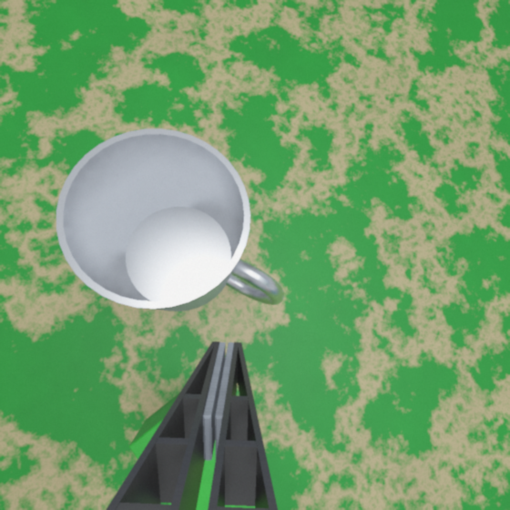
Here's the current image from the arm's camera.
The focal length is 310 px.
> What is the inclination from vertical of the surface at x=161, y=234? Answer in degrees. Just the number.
90
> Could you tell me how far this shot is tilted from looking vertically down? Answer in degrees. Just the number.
14
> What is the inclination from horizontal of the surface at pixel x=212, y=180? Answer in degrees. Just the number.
90
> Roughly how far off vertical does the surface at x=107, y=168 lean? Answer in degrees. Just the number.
0
